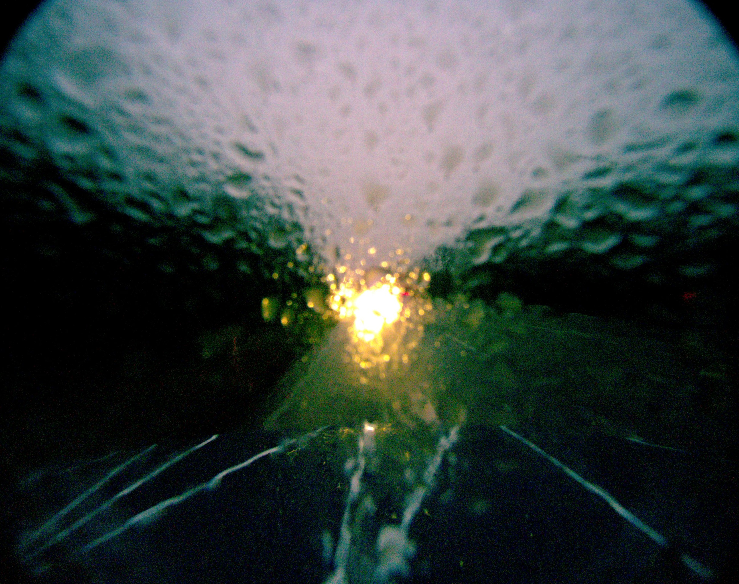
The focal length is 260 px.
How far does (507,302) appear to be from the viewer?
26.7m

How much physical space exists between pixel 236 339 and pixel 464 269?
6059 centimetres

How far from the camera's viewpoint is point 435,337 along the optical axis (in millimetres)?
9022

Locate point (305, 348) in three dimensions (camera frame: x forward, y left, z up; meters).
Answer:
(7.85, 1.97, -1.63)

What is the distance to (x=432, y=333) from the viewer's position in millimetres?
9750

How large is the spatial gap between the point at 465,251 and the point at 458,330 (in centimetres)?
5444

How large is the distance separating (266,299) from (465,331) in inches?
519

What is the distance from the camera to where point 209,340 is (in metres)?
11.1

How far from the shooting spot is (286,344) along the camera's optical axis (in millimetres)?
8325

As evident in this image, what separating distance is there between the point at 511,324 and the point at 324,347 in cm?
818

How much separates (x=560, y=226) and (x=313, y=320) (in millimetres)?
25314

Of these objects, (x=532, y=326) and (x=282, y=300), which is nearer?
(x=532, y=326)

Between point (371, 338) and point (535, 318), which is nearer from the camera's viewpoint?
point (371, 338)

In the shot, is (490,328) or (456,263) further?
(456,263)

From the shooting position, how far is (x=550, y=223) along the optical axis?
27.0 meters

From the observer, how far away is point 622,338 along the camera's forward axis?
7.67 m

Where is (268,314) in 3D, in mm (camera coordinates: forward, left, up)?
(18359, 7265, -1425)

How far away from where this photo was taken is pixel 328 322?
14.3 metres

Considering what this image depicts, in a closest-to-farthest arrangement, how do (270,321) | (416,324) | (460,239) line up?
1. (416,324)
2. (270,321)
3. (460,239)

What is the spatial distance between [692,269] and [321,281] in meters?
35.8

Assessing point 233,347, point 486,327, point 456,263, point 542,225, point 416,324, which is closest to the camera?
point 233,347

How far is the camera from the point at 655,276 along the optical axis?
1479cm

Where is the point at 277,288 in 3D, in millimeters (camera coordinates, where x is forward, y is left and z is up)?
(19444, 7011, 481)
